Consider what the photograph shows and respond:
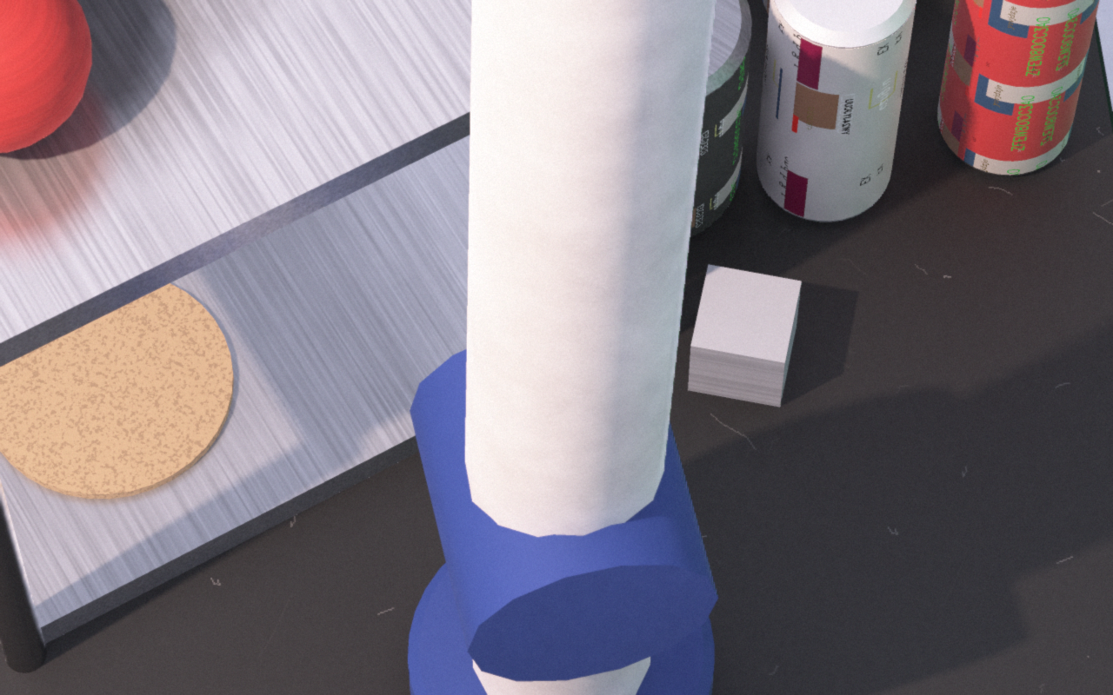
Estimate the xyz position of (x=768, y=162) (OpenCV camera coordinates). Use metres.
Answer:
(0.082, -0.072, 1.550)

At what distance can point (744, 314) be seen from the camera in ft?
4.948

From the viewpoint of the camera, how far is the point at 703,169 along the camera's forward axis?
1.519 metres

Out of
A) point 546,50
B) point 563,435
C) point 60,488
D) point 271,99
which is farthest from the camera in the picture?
point 60,488

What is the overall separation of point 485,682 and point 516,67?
1.373 ft

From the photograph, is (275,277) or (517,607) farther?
(275,277)

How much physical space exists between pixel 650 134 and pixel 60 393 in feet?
1.589

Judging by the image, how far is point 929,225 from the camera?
5.143ft

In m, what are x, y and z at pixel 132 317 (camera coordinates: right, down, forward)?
(-0.161, -0.011, 1.527)

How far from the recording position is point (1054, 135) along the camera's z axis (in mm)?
1557

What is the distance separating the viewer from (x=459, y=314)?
5.026 ft

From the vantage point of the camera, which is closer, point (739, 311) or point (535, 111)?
point (535, 111)

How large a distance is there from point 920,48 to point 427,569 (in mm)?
301

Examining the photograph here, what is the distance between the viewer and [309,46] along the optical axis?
52.85 inches

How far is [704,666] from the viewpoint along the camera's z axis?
4.729 ft

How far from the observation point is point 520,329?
117.9 cm

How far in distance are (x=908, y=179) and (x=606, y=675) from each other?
283 millimetres
